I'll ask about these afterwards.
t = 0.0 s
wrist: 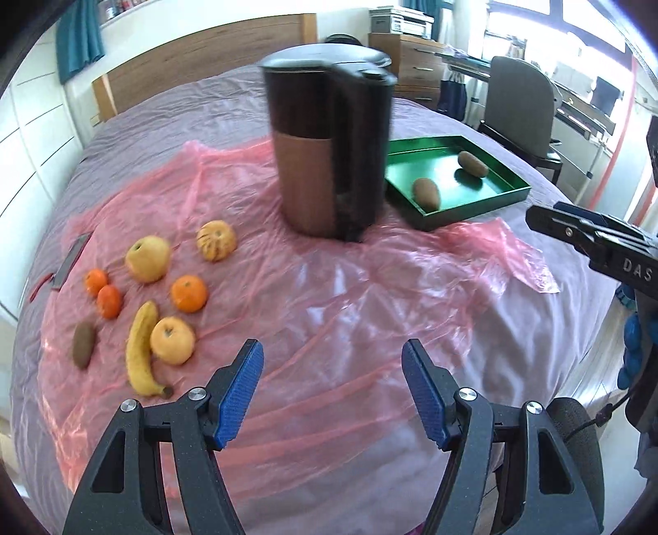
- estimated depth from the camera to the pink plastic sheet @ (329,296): 26.3 centimetres
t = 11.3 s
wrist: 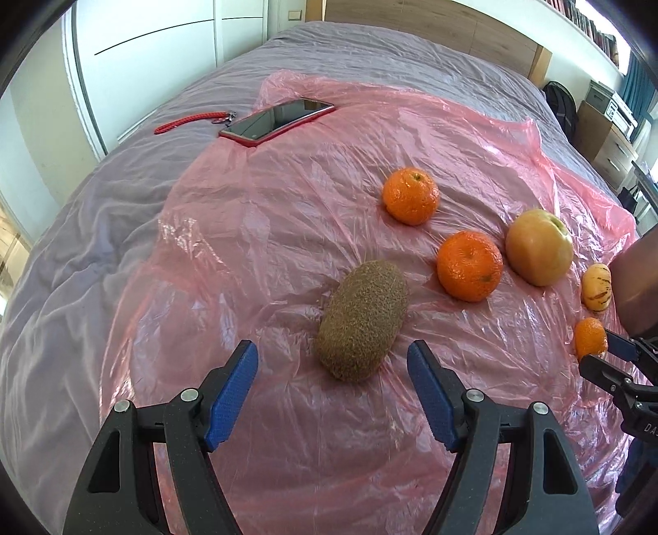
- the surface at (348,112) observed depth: 27.3 centimetres
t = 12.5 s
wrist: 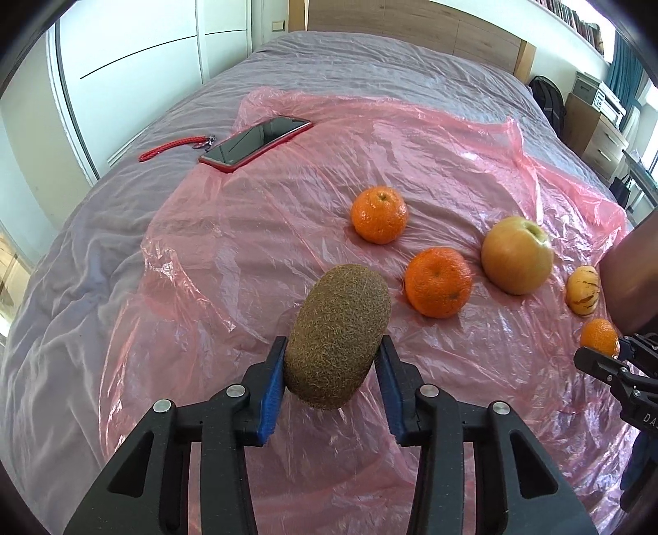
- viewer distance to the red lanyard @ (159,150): 27.2 centimetres
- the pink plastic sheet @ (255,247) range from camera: 17.2 centimetres
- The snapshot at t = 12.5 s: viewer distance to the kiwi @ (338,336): 10.0 centimetres
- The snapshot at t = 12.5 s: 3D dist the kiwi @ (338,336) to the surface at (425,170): 21.2 centimetres
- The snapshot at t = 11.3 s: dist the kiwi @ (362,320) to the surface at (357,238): 6.3 centimetres
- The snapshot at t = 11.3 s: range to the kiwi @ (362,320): 12.2 centimetres
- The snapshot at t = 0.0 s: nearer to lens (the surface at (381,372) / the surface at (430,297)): the surface at (381,372)
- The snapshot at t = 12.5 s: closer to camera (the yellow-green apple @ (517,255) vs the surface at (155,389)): the surface at (155,389)
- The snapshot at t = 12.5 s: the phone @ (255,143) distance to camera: 28.3 centimetres
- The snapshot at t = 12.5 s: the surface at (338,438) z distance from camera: 11.6 centimetres
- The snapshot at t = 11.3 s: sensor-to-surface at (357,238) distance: 16.4 centimetres
